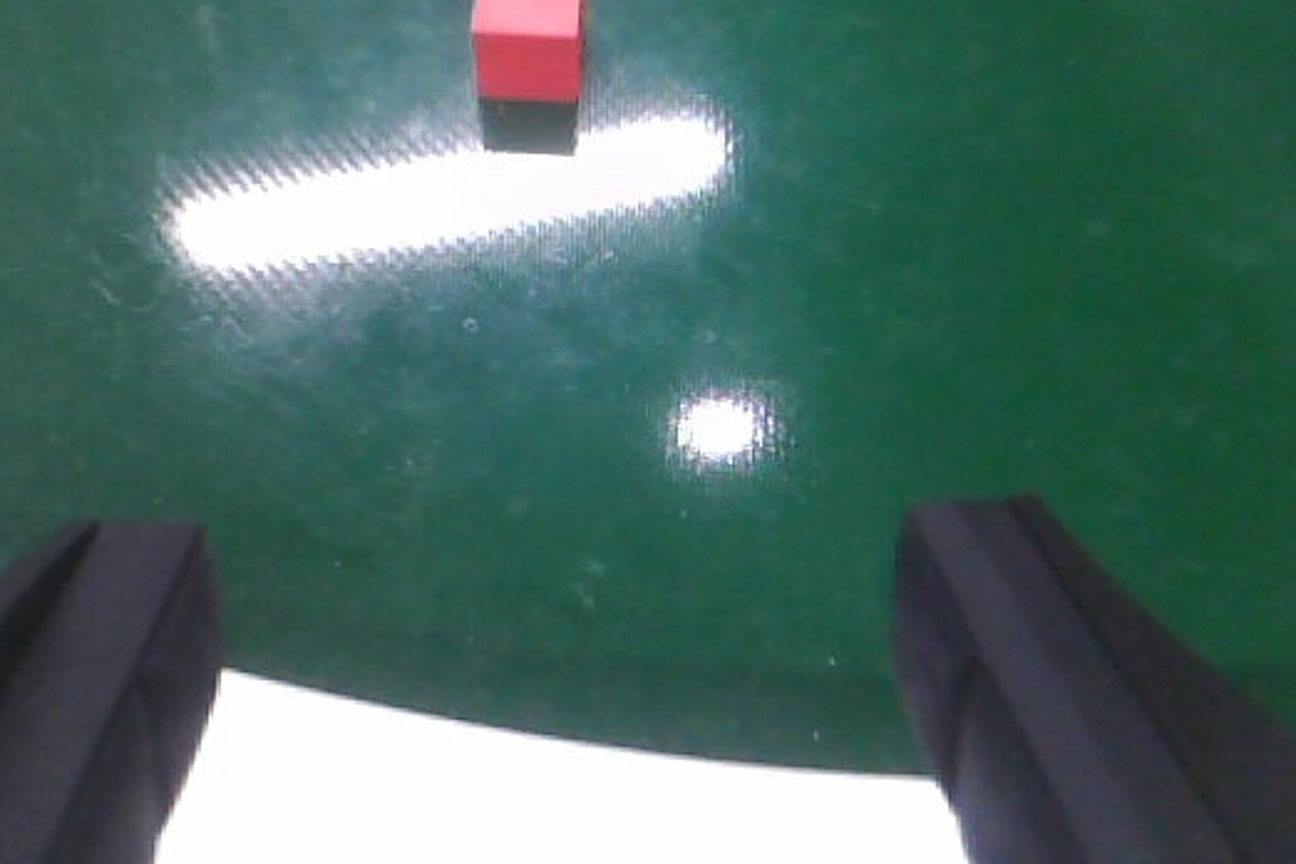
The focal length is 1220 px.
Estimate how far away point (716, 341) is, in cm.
37.0
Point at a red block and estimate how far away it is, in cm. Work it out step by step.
Location: (527, 18)
Edge pixels: (472, 23), (581, 28)
Span in the image = sqrt((581 - 472)**2 + (28 - 23)**2) = 109 px
Real span ~ 3.5 cm
Distance = focal length * real span / span in the image = 1220 * 3.5 / 109 = 39.2 cm
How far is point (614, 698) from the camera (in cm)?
31.9
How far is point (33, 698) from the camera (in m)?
0.089
